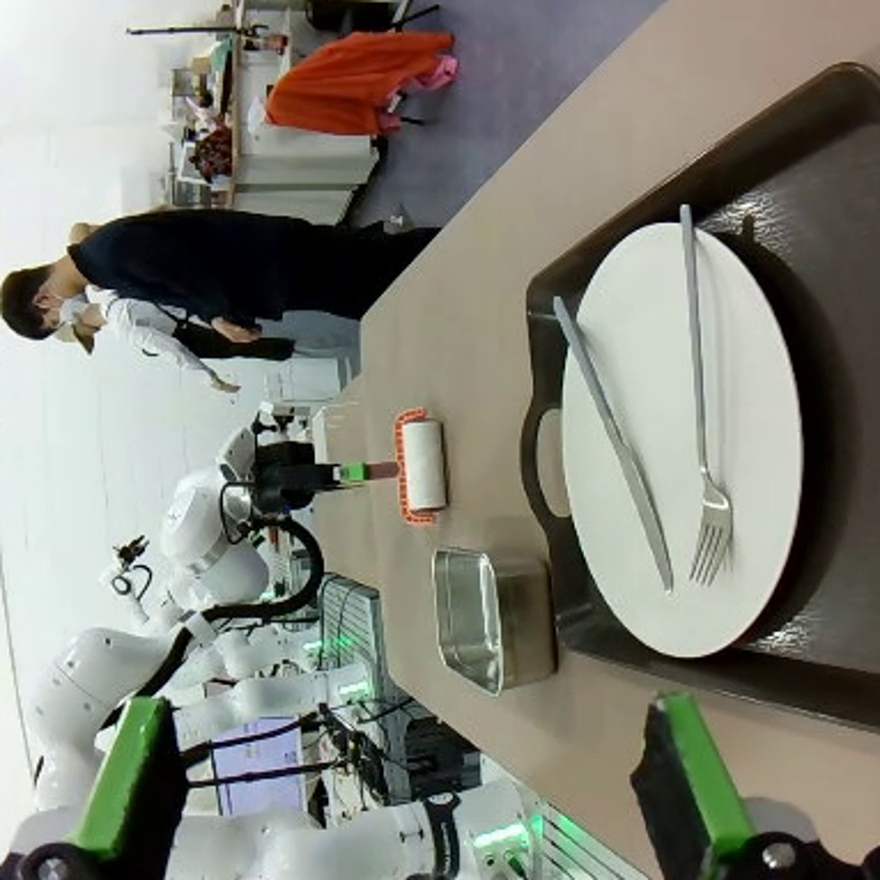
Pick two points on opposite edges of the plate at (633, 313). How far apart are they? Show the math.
Real size ≈ 23.5 cm
Opposite edges: (683, 260), (683, 655)
Apparent size = 655 - 260 = 395 px
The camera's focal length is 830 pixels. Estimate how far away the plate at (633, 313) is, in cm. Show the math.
Distance from the camera = focal length * real size / apparent size = 830 * 23.5 / 395 = 49.4 cm
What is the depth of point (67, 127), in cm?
382.9
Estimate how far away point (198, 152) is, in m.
3.639
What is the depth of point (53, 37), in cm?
335.4
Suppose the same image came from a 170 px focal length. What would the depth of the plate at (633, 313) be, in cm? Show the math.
Distance from the camera = focal length * real size / apparent size = 170 * 23.5 / 395 = 10.1 cm
